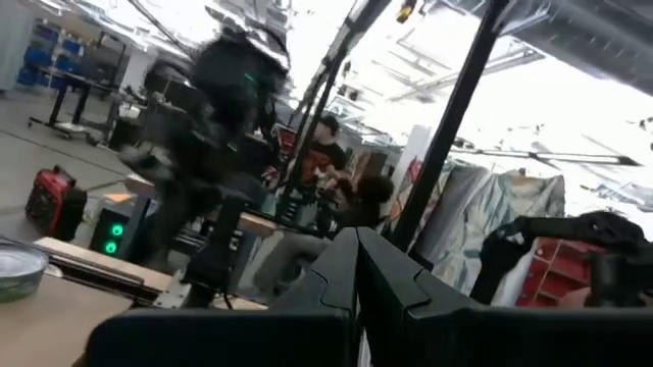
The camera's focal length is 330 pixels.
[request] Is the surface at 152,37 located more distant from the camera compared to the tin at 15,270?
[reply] Yes
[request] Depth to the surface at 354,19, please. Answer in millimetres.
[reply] Its depth is about 2709 mm.
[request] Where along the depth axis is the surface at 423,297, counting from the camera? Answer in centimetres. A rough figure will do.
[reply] 6 cm from the camera.
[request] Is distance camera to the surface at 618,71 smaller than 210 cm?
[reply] No
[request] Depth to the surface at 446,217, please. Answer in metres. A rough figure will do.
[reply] The camera is 3.72 m from the surface at 446,217.
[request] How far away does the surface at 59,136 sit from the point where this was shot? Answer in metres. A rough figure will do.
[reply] Roughly 4.79 m.
